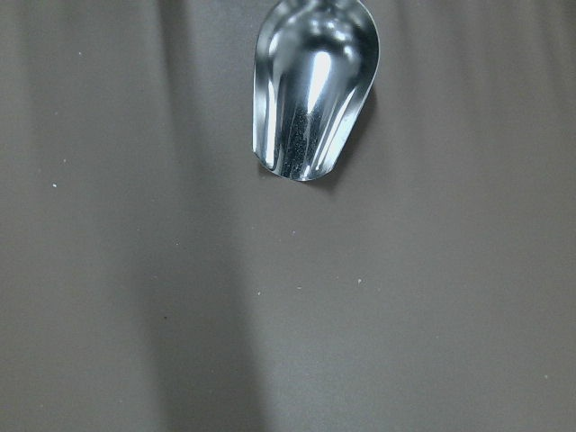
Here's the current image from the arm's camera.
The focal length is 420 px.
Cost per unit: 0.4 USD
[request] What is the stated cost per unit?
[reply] The stated cost per unit is 0.4 USD.
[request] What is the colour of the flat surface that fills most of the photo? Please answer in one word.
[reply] Grey
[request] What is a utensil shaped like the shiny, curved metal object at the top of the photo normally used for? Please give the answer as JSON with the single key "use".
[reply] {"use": "scooping and transferring loose material"}
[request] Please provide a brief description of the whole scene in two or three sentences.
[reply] A shiny, curved metal object resembling a scoop is visible at the top of the view, above a plain grey surface. The surface is otherwise largely empty, with a few small specks scattered across it. Soft shadows and lighter bands run across the surface.
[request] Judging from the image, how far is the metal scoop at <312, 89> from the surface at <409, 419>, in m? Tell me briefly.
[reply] roughly 0.285 metres
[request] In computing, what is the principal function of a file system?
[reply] Organising and storing files
